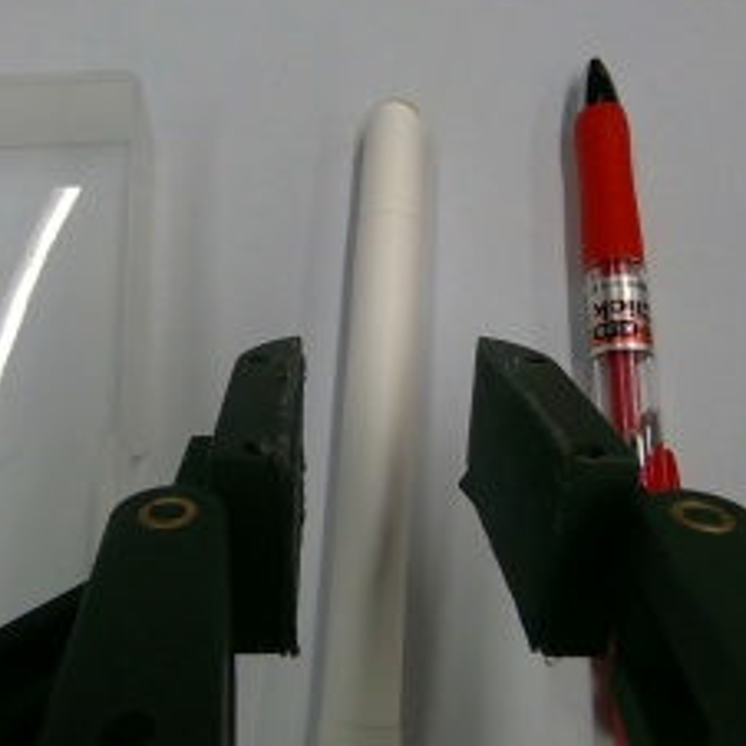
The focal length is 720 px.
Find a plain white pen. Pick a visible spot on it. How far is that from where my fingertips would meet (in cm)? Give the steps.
Where the fingertips would meet: pixel (388, 397), depth ~ 11.4 cm
Plain white pen: pixel (368, 539), depth ~ 12.4 cm
Ahead = object depth - fingertip depth = 12.4 - 11.4 = 1.0 cm
Right of the fingertips ~ -0.3 cm
Down from the fingertips ~ 2.5 cm
Total distance = sqrt(ahead**2 + right**2 + down**2) = sqrt(1.0**2 + (-0.3)**2 + 2.5**2) = 2.7 cm
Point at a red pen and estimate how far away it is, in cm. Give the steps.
Position in the image: (612, 229)
Opposite edges: (586, 281), (645, 273)
Size in the image = sqrt((645 - 586)**2 + (281 - 273)**2) = 60 px
Actual size ~ 1.1 cm
Distance = focal length * actual size / size in the image = 720 * 1.1 / 60 = 13.2 cm
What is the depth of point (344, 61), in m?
0.170
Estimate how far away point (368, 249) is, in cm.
14.4
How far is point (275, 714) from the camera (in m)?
0.119
